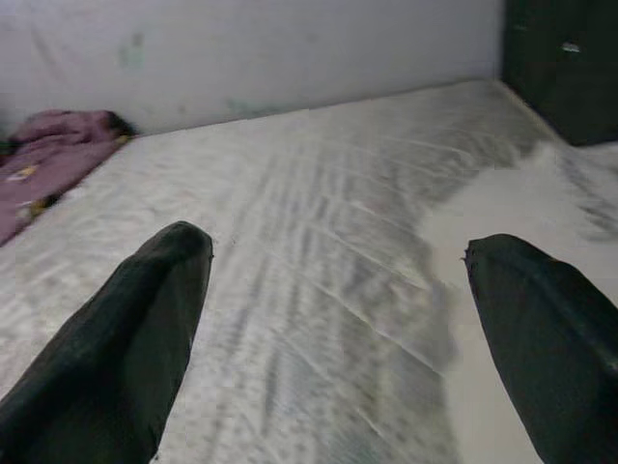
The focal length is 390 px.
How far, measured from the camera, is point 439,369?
1.496ft

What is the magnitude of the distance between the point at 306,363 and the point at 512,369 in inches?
17.23

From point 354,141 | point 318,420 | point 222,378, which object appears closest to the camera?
point 318,420

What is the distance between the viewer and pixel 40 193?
1.117 meters

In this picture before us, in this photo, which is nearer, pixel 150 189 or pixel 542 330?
pixel 542 330

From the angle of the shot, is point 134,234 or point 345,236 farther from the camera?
point 134,234

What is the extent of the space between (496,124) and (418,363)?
67.8cm

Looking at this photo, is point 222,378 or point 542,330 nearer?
point 542,330

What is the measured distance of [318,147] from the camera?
103.3 cm

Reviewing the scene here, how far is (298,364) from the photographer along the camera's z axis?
0.496 metres

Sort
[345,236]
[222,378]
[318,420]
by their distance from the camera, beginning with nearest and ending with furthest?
[318,420] → [222,378] → [345,236]

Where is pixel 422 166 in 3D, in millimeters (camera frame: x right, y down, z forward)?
(241, -130, 836)

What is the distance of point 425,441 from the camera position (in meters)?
0.394

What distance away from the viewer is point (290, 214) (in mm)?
792

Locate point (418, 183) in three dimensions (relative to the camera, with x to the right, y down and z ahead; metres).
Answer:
(0.219, -0.090, 0.789)

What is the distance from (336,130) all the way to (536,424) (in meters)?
1.070

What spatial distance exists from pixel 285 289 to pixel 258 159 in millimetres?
527

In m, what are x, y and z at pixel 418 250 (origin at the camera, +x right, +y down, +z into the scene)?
(0.174, 0.037, 0.628)

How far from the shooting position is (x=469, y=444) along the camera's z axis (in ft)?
1.000

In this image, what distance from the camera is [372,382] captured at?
457 mm

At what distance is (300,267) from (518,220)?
1.122ft

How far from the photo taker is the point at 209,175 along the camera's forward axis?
3.388 ft

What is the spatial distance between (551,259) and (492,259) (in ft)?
0.041
